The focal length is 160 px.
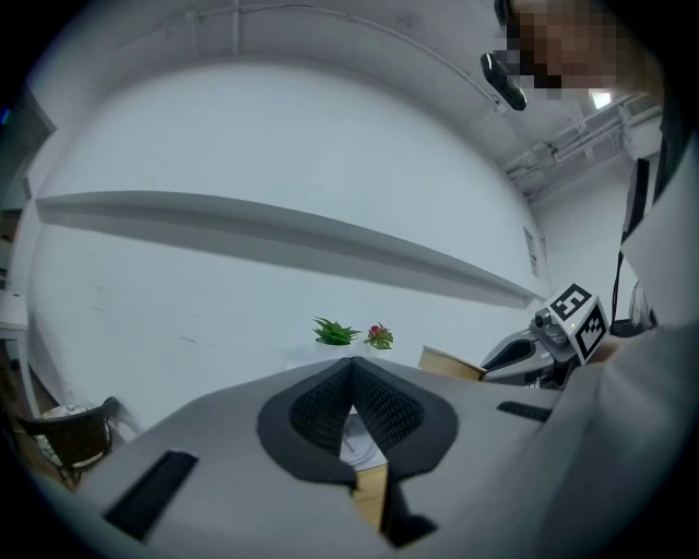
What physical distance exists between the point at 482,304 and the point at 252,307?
1.38 meters

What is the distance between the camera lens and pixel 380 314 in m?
0.72

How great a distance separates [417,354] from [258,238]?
90.1 centimetres

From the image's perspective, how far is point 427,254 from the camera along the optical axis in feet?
2.38

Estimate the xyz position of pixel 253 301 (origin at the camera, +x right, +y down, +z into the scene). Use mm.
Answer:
(-361, 84, 557)

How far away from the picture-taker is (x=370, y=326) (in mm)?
694

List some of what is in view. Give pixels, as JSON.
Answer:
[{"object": "container", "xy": [448, 364]}]

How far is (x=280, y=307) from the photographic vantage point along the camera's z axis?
0.59 meters

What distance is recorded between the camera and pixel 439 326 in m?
0.83

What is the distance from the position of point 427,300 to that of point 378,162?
2.375ft

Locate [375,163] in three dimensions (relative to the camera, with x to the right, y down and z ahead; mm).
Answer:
(107, -520, 643)

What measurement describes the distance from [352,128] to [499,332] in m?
1.76

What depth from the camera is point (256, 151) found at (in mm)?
472

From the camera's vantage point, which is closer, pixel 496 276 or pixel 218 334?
pixel 218 334

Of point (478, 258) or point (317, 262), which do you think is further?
point (478, 258)

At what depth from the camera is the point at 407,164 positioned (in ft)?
2.36

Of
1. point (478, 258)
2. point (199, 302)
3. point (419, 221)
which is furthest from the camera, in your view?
point (478, 258)

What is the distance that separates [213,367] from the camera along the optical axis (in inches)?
18.29
